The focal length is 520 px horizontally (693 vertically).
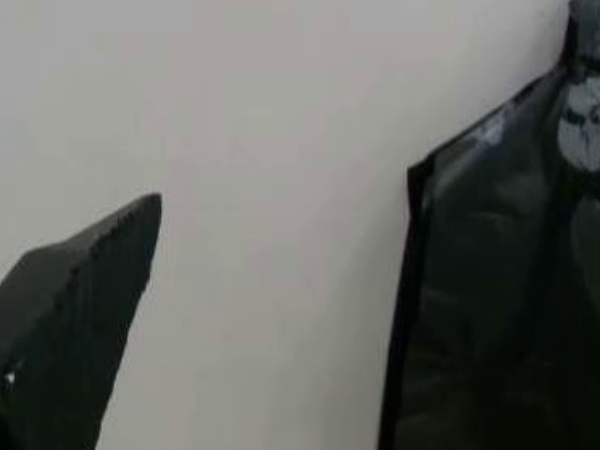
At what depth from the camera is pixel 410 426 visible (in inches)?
20.05

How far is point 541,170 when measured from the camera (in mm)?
483

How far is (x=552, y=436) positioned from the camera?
0.537m

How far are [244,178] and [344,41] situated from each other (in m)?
0.133

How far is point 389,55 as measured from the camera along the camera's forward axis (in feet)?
1.589

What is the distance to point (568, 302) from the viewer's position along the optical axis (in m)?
0.507

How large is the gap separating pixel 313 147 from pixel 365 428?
0.232 m

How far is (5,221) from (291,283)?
0.269 meters

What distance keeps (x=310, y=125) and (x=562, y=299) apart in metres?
0.278

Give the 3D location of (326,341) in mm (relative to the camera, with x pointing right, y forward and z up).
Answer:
(29, 536, -89)

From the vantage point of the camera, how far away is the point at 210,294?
0.520 m

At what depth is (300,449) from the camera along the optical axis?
0.559 m

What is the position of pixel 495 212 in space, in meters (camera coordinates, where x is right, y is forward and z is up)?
(0.184, 0.483, 0.009)

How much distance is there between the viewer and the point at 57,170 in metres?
0.488

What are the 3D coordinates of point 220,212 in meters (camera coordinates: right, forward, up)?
(-0.074, 0.504, 0.009)

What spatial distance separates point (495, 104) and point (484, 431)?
0.248 meters

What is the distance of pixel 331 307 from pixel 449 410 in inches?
5.48

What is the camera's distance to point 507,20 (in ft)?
1.585
